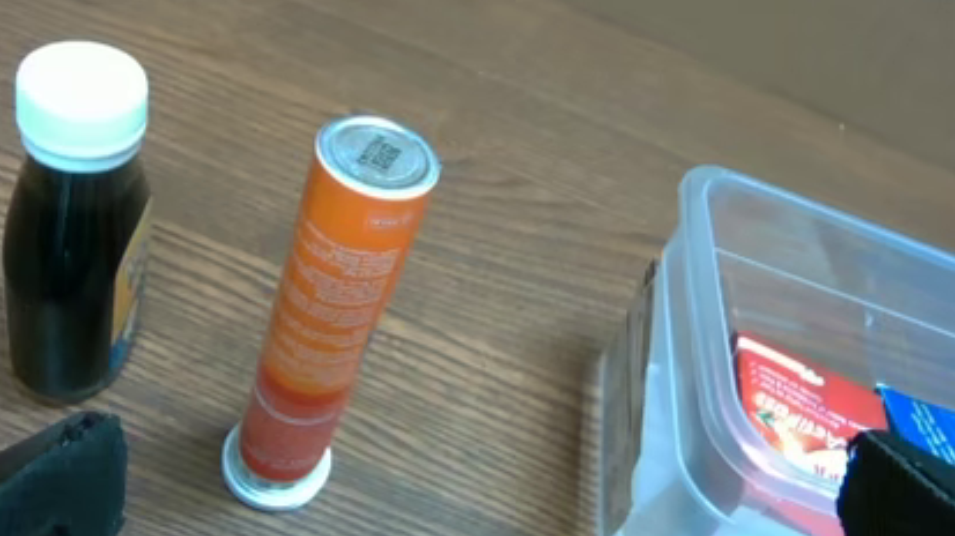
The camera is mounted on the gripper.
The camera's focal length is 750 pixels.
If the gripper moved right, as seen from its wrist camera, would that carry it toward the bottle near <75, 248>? no
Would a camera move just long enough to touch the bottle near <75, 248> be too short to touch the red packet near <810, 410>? yes
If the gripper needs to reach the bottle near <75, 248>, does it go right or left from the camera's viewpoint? left
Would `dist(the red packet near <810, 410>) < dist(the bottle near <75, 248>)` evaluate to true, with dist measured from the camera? no
